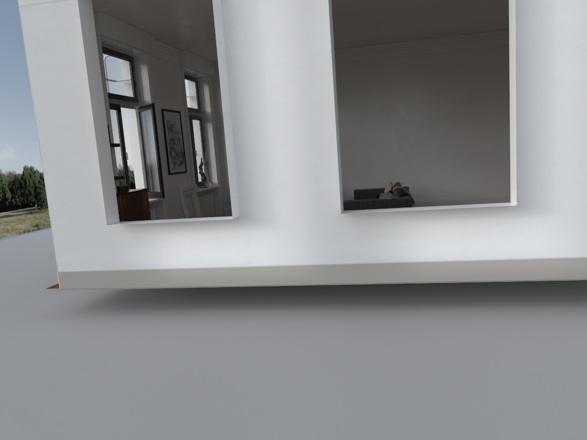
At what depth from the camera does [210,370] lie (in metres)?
4.87

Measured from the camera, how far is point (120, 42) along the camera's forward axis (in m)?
8.72

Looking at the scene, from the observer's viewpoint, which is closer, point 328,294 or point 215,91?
point 328,294

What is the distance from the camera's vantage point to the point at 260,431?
3721 millimetres

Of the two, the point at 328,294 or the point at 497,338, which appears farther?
the point at 328,294

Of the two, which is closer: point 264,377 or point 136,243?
point 264,377

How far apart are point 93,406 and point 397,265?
353 centimetres

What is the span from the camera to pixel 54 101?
6.49 metres

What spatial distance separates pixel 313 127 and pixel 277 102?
519mm

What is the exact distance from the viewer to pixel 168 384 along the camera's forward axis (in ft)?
15.2

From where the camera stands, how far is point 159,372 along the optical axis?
16.1 ft

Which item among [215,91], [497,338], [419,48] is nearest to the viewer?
[497,338]

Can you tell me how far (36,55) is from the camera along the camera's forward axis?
6.44 metres

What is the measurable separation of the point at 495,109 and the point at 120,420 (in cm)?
1081

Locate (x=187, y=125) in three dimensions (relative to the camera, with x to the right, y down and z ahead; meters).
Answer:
(-2.36, -2.36, 11.36)

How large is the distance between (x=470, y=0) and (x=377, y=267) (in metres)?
5.69

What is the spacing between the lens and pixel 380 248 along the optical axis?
598 cm

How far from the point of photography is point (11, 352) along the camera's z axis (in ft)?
18.9

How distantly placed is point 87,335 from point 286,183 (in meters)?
3.03

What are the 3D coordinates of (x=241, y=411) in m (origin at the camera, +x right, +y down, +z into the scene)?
(-0.41, 1.43, 4.05)

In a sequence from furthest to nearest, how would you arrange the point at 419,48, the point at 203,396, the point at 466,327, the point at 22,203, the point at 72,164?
1. the point at 419,48
2. the point at 22,203
3. the point at 72,164
4. the point at 466,327
5. the point at 203,396

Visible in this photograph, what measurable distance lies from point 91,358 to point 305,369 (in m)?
2.36

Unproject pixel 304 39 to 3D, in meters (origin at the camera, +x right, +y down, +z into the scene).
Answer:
(0.12, -2.18, 5.77)
